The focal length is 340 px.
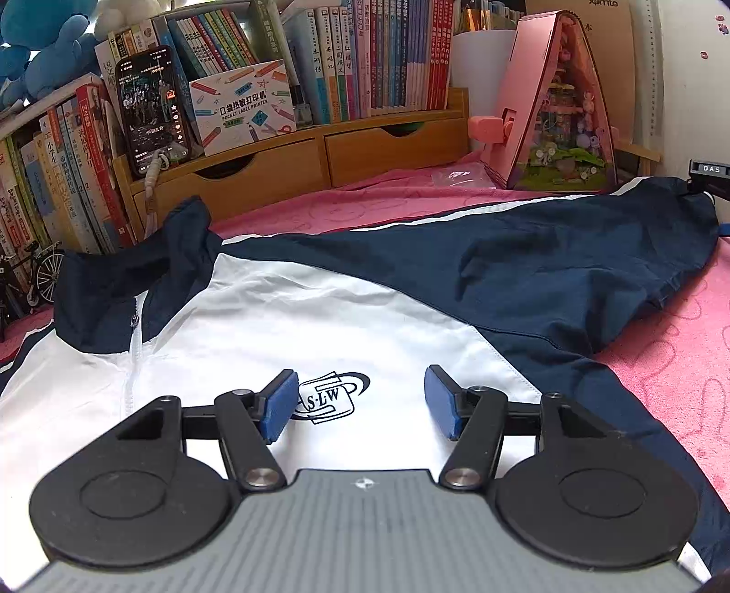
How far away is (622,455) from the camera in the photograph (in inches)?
2.16

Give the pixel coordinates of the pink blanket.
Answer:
(675, 365)

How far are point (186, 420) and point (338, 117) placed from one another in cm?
41.7

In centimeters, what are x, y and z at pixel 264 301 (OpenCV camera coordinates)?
(-6.4, 0.4, 21.4)

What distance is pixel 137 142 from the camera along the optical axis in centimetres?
30.7

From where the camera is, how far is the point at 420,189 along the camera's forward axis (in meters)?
0.381

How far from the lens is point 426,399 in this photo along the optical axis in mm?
137

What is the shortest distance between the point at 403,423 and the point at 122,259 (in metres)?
0.302

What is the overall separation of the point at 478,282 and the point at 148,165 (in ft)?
1.214

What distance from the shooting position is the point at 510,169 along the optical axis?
35.7cm

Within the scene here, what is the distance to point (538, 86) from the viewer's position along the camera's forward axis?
0.294 meters

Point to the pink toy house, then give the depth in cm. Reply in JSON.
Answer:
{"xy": [561, 105], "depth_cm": 31.5}

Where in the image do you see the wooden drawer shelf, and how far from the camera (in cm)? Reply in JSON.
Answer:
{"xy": [320, 151], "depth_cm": 39.3}

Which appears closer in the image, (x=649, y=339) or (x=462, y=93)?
(x=649, y=339)

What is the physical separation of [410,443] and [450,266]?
11.5 cm

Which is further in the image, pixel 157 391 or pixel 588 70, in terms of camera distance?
pixel 588 70

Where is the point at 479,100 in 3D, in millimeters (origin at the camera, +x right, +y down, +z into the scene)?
(173, -294, 435)

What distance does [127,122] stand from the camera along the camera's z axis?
292mm

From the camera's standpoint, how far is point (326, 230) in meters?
0.333
